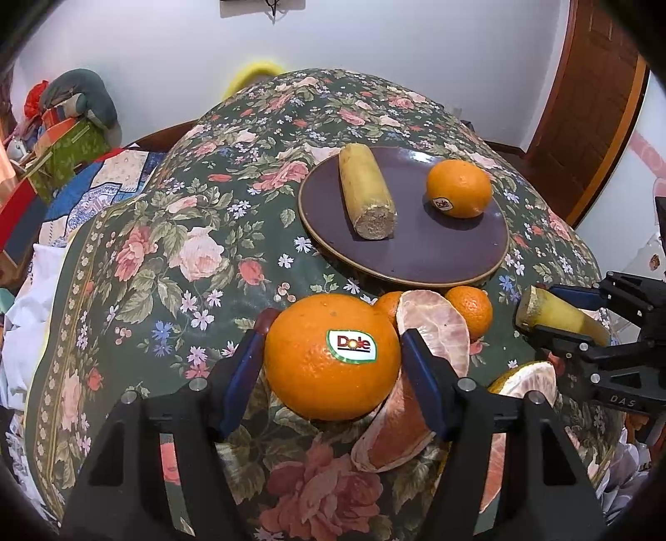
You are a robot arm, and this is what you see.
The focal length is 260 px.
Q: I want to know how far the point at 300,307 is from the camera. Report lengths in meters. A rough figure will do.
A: about 0.12 m
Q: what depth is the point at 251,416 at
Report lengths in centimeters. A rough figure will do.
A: about 11 cm
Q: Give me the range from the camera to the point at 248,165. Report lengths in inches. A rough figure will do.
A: about 11 in
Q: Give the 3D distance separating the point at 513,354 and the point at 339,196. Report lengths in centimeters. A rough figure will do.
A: about 19 cm
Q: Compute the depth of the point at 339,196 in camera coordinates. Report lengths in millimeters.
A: about 222 mm
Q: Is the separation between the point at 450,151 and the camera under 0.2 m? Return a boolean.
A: false
